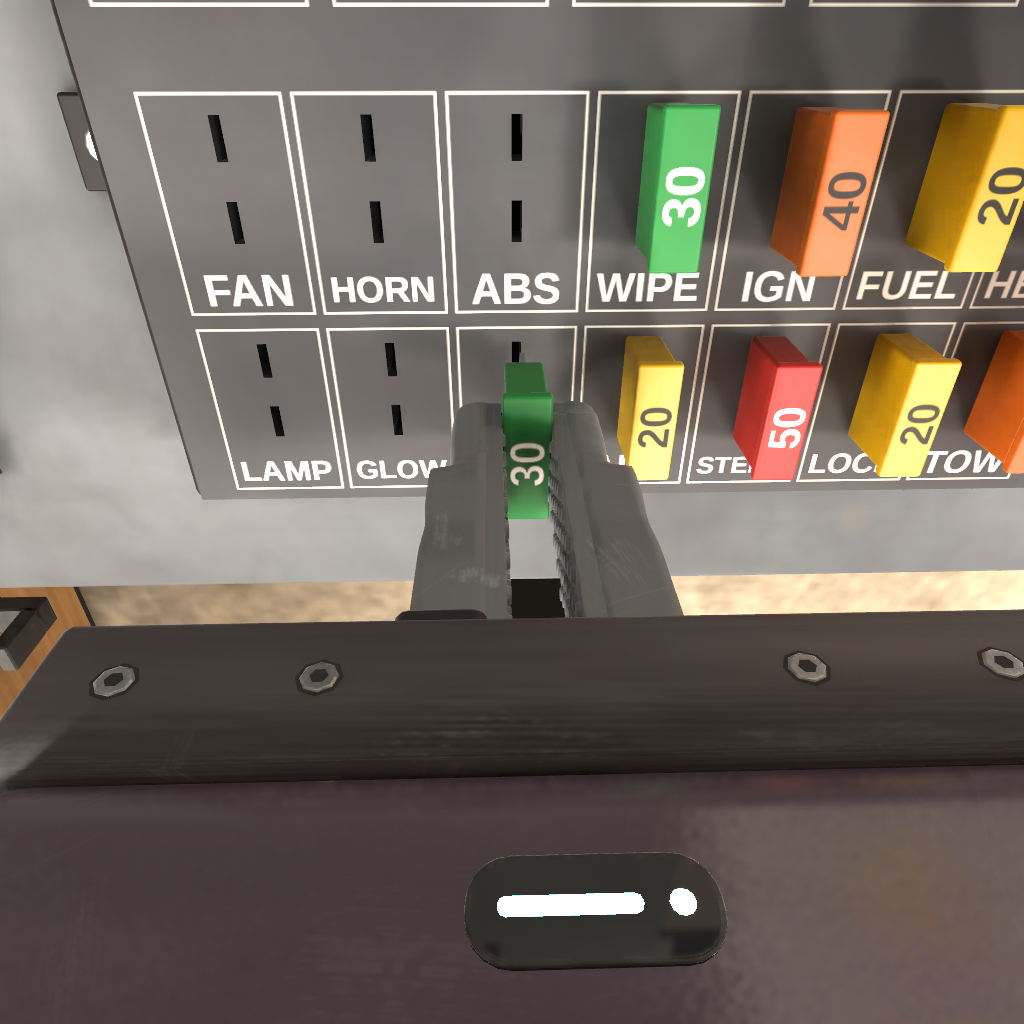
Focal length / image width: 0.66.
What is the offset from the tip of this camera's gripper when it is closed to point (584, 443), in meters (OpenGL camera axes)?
(0.012, -0.003, 0.023)

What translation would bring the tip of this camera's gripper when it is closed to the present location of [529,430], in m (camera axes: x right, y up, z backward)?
(0.001, 0.000, 0.016)

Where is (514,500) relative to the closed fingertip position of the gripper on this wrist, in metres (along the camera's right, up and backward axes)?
(-0.002, -0.014, 0.007)

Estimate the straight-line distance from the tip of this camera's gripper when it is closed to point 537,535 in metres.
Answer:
0.111

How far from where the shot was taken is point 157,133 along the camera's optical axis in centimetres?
14.8

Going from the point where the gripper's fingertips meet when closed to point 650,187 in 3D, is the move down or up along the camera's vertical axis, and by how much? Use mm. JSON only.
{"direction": "up", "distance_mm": 51}

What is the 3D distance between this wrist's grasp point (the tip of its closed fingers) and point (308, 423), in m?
0.063

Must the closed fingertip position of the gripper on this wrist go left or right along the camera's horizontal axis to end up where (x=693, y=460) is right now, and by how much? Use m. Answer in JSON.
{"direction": "right", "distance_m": 0.048}

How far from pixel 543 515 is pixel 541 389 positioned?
0.095 feet

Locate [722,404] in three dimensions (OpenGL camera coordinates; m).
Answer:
(0.057, 0.029, -0.187)

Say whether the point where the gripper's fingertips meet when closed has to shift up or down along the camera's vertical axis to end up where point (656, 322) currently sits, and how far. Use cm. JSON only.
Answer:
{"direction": "up", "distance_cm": 3.1}

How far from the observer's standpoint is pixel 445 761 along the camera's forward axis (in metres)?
0.063

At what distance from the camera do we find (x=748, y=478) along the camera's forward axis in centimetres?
20.0

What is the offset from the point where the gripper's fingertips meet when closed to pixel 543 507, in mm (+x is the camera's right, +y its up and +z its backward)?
(4, -16, 6)

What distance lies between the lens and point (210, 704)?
0.224 feet

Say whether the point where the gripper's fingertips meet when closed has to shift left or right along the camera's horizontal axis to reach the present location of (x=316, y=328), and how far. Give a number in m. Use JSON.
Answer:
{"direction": "left", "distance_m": 0.051}

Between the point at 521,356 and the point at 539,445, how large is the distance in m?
0.032

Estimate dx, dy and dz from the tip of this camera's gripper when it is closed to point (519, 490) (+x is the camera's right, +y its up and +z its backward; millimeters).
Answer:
(-1, -12, 8)

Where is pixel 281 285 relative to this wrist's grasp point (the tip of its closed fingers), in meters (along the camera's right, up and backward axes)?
(-0.058, 0.037, -0.003)
